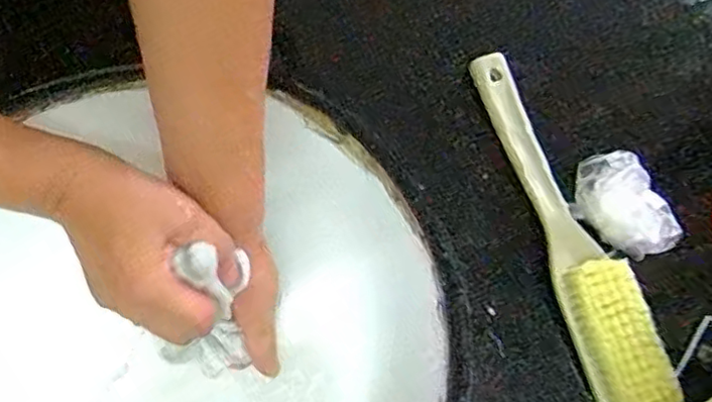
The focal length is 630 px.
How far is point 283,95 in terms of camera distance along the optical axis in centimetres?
42.8

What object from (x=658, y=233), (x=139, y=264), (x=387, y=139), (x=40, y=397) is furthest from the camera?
(x=40, y=397)

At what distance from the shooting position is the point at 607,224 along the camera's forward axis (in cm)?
38.5

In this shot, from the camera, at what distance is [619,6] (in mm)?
462

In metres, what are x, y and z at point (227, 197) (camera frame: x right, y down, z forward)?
(-0.079, -0.002, 0.375)

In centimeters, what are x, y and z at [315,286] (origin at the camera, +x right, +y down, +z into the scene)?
(-3.5, 6.7, 50.8)

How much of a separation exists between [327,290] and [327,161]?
102mm

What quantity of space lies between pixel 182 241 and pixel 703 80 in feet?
1.14

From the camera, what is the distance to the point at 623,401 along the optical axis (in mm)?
363

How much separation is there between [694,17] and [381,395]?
341mm

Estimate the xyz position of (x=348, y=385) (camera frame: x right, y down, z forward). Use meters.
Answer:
(-0.009, 0.140, 0.497)

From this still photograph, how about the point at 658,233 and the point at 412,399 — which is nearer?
the point at 658,233

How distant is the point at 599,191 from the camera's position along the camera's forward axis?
376 mm

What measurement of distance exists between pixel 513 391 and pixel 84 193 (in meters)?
0.27

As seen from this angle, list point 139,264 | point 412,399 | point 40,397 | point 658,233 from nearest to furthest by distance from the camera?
point 139,264 → point 658,233 → point 412,399 → point 40,397

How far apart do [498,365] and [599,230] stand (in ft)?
0.32

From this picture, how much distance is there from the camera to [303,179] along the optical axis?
0.50m

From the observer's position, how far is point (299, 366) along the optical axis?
506mm

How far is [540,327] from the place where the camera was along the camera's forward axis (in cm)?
38.8

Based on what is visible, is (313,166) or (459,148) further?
(313,166)

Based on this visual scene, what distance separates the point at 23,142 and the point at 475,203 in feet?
0.89

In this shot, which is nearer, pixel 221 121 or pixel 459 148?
pixel 221 121

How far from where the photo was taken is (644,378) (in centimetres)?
36.1
